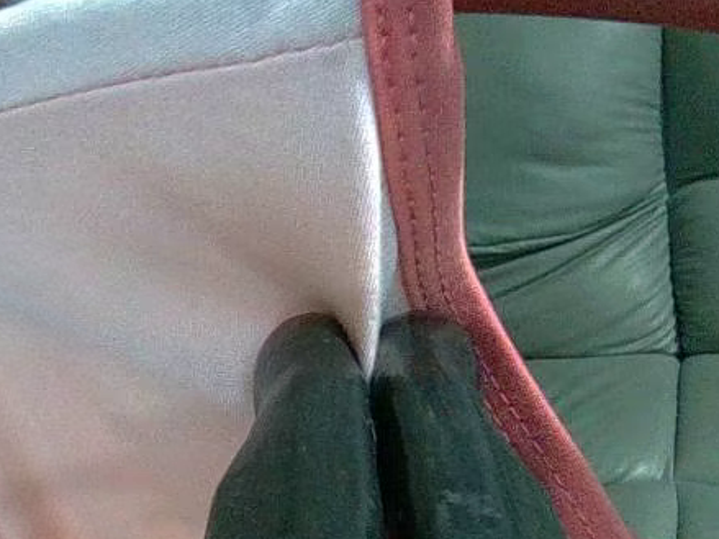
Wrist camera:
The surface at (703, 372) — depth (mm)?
approximately 833 mm
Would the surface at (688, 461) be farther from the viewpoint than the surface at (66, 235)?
yes
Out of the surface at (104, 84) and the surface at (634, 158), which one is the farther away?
the surface at (634, 158)
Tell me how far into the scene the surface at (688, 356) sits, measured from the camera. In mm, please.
approximately 887 mm
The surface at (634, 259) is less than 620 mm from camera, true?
no
